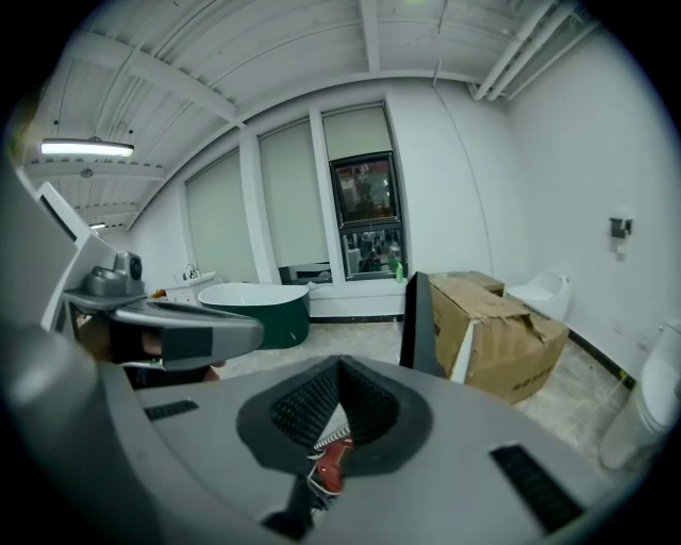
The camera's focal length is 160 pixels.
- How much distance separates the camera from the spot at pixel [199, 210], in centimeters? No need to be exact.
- It's roughly 204 cm from the lens.
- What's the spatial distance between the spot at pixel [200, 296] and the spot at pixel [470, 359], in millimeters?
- About 2181 mm, straight-line.
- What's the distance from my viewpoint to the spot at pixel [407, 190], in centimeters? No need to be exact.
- I'd estimate 138 cm.
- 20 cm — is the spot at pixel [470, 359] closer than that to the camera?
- No.
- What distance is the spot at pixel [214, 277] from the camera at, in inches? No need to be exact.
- It's roughly 81 in from the lens.
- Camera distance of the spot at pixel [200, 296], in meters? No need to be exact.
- 1.37 m or so.
